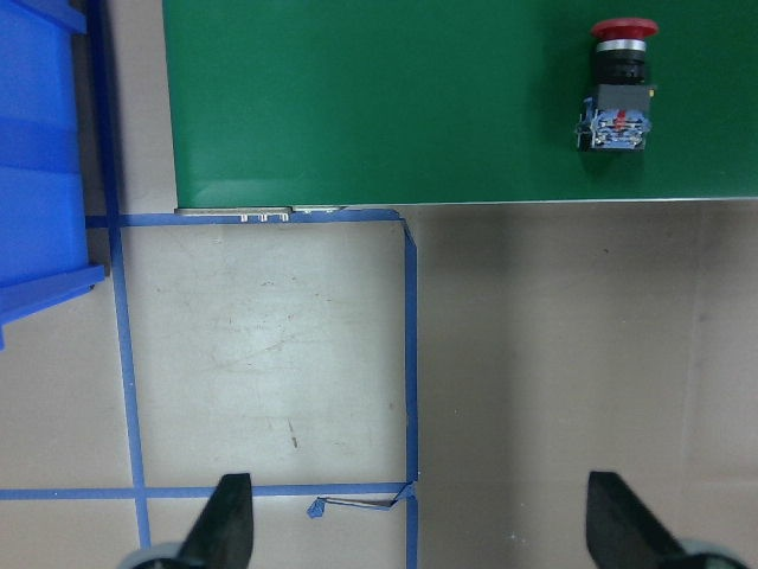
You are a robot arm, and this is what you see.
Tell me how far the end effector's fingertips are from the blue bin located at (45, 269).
13.5 inches

